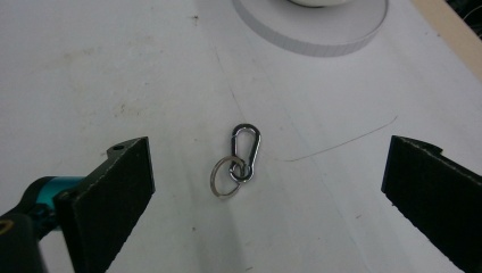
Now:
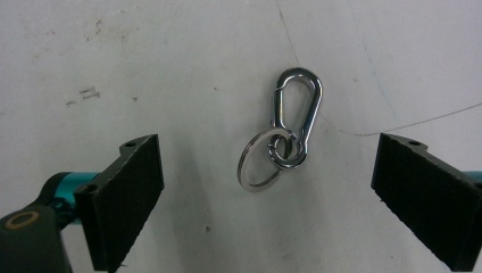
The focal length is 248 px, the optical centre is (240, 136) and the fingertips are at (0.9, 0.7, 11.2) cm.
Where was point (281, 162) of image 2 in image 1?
[238, 179]
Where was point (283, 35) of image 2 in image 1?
[235, 106]
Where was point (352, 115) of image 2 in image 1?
[282, 149]
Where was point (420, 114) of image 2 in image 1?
[324, 145]
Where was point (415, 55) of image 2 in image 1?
[316, 112]
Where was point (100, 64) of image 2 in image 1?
[123, 129]
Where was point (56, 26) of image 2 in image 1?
[96, 110]
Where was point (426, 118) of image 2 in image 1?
[329, 148]
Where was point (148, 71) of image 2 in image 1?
[153, 131]
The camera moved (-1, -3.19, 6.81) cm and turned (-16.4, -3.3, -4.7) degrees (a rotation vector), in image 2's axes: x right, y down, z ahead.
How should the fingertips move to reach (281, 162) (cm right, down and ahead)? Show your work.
Same point in image 1: (238, 179)
Lens distortion: small
Corrected for the turn = (238, 179) rotated by (16.4, 3.3, 4.7) degrees = (252, 108)
Disparity in y = 108 - 162 = -54 px
Pixels from centre = 108 - 136 = -28 px
Depth = (focal length × move down - pixels from centre × move ahead) / disparity = (248 × (-3.19) - (-28) × 6.81) / (-54) = (-791.12 - (-190.68)) / (-54) = -600.44 / (-54) = 11.1 cm
Right of the camera = (x - centre x) × depth / focal length = (281 - 240) × 11.1 / 248 = 1.8 cm
Down from the camera = (y - centre y) × depth / focal length = (162 - 136) × 11.1 / 248 = 1.2 cm
Offset = (right, down, depth) - fingertips = (1.8, 1.2, 11.1) - (0.9, 0.7, 11.2) = (0.9, 0.5, -0.1) cm
Between the fingers? yes
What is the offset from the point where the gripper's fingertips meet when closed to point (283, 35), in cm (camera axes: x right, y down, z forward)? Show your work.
Same point in image 1: (235, 106)
Lens distortion: small
Corrected for the turn = (235, 106) rotated by (16.4, 3.3, 4.7) degrees = (255, 29)
Disparity in x = 255 - 283 = -28 px
Pixels from centre = 255 - 240 = 15 px
Depth = (focal length × move right - pixels from centre × move ahead) / disparity = (248 × (-1) - 15 × 6.81) / (-28) = (-248 - 102.15) / (-28) = -350.15 / (-28) = 12.5 cm
Right of the camera = (x - centre x) × depth / focal length = (283 - 240) × 12.5 / 248 = 2.2 cm
Down from the camera = (y - centre y) × depth / focal length = (35 - 136) × 12.5 / 248 = -5.1 cm
Offset = (right, down, depth) - fingertips = (2.2, -5.1, 12.5) - (0.9, 0.7, 11.2) = (1.3, -5.8, 1.3) cm
Between the fingers? no
